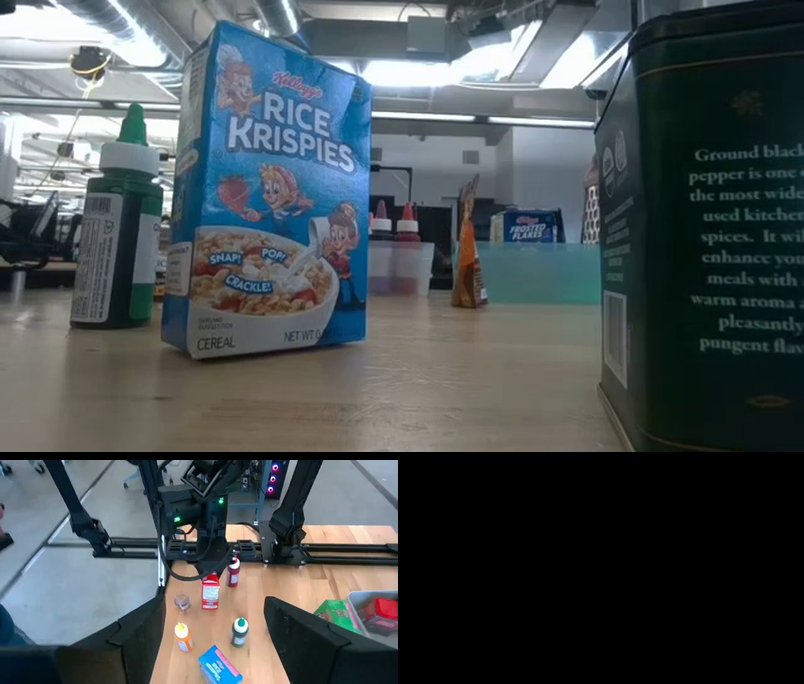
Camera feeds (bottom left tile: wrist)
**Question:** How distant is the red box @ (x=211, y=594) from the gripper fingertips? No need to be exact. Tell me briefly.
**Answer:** About 36 centimetres.

